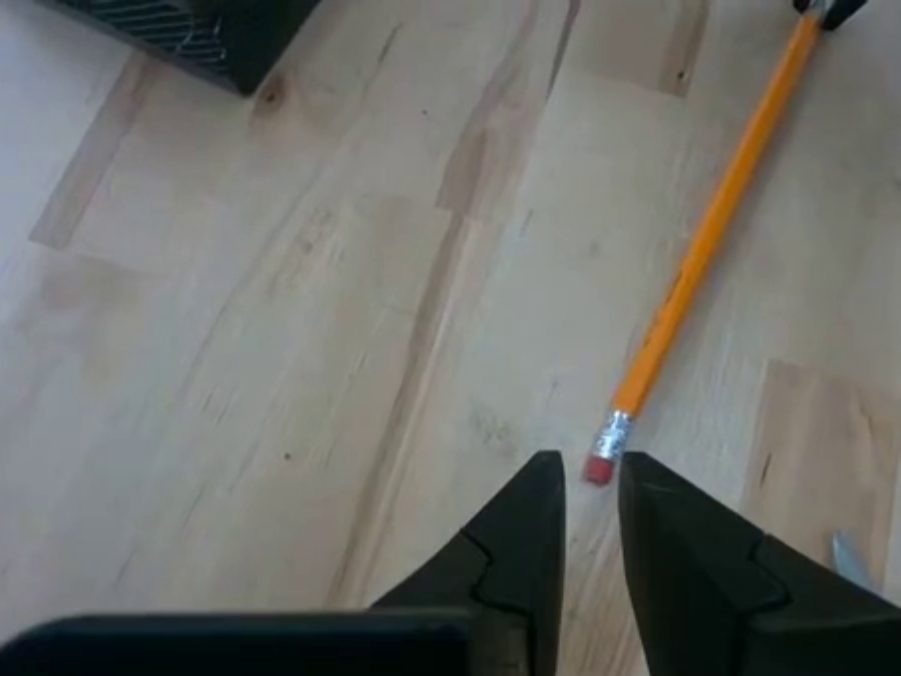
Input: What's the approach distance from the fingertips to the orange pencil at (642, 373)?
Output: That'd be 8.9 cm.
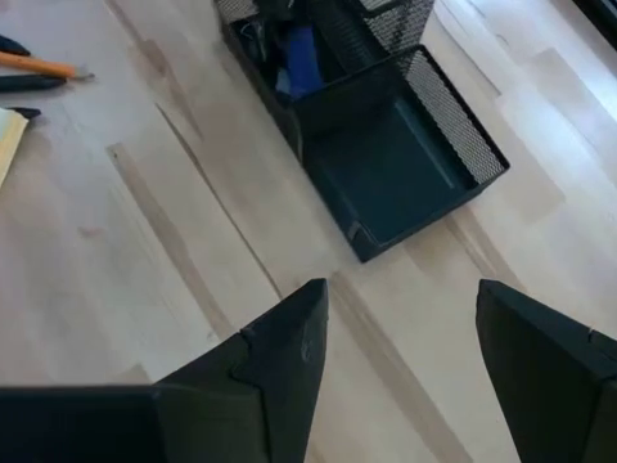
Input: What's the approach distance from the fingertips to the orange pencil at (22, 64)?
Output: That'd be 20.5 cm.
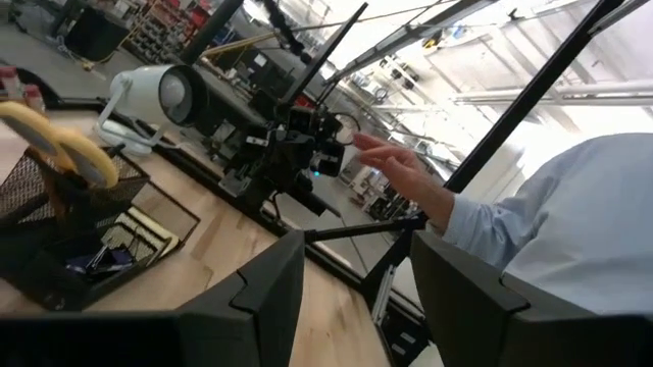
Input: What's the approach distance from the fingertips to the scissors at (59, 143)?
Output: That'd be 11.8 cm.
